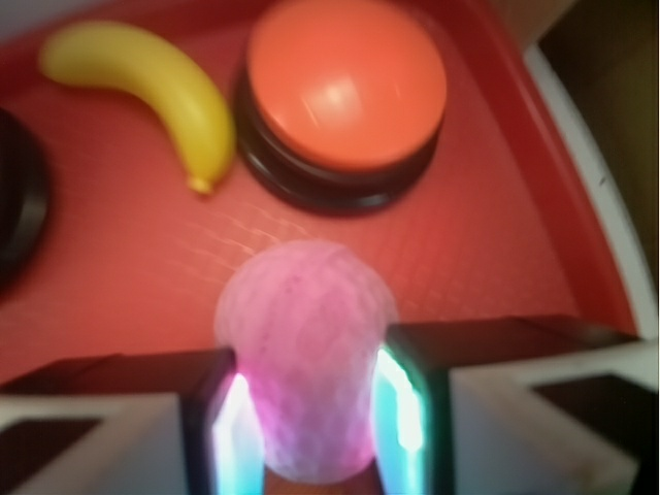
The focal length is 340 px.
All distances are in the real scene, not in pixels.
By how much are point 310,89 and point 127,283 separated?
0.101 metres

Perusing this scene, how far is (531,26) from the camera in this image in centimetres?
13.8

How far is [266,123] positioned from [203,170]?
3.2cm

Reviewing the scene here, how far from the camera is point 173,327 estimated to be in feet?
0.429

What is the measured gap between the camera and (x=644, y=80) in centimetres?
14.3

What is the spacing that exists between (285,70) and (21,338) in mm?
144

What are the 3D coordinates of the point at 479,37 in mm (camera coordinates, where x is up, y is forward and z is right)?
(99, 149, 77)

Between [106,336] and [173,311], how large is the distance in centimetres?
2.7

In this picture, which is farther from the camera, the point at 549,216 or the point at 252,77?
the point at 549,216

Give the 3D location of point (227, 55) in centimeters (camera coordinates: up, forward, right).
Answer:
(8.8, 14.8, -3.9)

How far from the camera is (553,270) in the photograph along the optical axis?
0.492 ft

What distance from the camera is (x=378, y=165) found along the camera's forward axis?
0.117m

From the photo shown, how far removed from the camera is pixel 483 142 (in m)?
0.155

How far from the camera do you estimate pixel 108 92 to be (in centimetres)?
14.3

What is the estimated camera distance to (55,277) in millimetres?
129

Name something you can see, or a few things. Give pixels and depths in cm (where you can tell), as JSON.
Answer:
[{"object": "tray", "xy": [495, 259], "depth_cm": 14.8}, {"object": "banana", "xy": [156, 87], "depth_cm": 12.5}, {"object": "ball", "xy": [306, 352]}, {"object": "orange button", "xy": [348, 85], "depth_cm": 11.5}]

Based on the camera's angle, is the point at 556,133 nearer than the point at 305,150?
No
